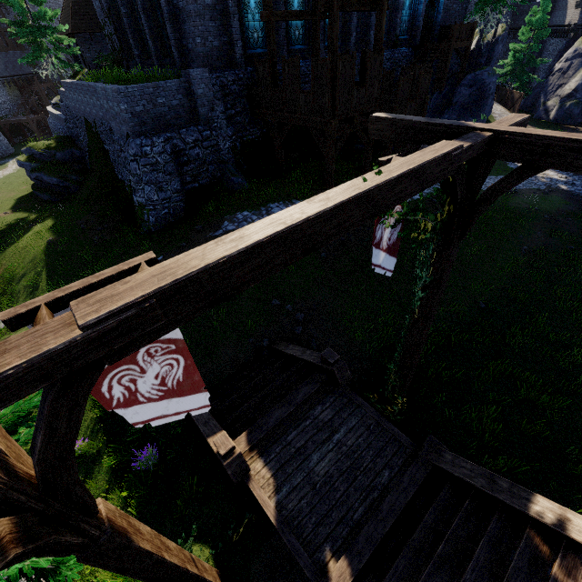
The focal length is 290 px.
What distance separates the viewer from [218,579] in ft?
16.5

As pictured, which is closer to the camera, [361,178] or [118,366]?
[118,366]

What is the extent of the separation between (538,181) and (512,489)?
24.7m

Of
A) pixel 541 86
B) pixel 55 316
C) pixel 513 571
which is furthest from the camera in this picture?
pixel 541 86

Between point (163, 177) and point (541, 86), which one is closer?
point (163, 177)

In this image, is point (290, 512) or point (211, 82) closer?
point (290, 512)

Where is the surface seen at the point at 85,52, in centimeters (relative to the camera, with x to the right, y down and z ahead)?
(-2011, -2330, 2841)

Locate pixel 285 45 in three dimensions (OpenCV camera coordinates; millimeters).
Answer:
(-335, -13870, 16469)

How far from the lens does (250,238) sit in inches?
78.2

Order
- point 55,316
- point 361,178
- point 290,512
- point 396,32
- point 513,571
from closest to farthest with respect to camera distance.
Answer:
point 55,316, point 361,178, point 513,571, point 290,512, point 396,32

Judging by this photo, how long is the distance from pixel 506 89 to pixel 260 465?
155 feet

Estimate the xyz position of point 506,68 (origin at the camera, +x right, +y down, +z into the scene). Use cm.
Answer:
(2619, -2696, 3528)

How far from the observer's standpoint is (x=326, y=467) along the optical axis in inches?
226

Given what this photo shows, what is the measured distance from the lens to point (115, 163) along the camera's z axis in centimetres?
1742

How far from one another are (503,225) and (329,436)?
15408mm

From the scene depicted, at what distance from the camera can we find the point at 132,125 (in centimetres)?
1316

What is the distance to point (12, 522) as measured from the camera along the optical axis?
5.05 ft

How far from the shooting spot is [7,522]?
1.51 m

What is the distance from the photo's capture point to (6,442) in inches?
74.1

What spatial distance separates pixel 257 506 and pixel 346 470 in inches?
98.4

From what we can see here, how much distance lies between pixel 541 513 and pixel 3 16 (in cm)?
7348

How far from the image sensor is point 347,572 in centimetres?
450

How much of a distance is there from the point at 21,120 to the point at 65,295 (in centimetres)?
5466
